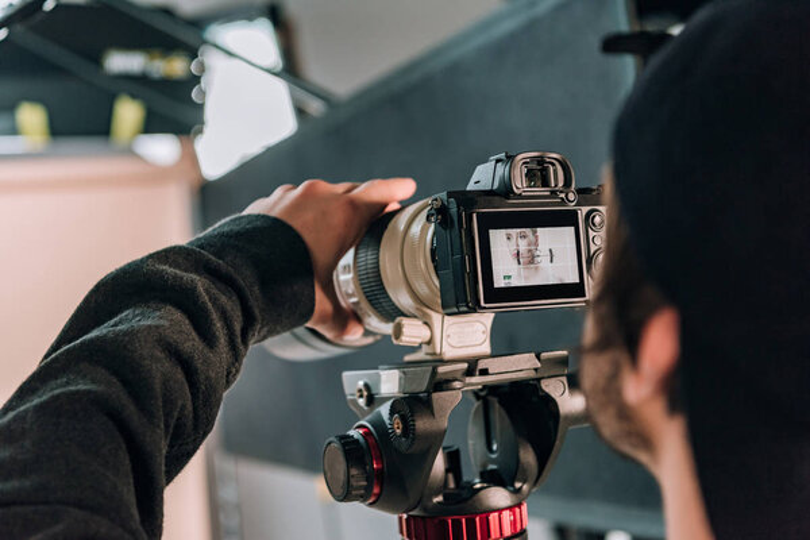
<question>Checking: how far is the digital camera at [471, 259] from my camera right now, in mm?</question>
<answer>The depth is 834 millimetres.</answer>
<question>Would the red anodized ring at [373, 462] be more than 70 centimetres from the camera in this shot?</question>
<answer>Yes.</answer>
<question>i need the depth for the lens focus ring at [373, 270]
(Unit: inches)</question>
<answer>Roughly 37.2 inches from the viewpoint.</answer>
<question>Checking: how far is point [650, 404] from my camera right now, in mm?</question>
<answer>738 millimetres from the camera.</answer>
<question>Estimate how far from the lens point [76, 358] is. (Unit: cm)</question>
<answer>The depth is 80.2 centimetres.</answer>
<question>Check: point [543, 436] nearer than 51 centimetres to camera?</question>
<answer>No.</answer>
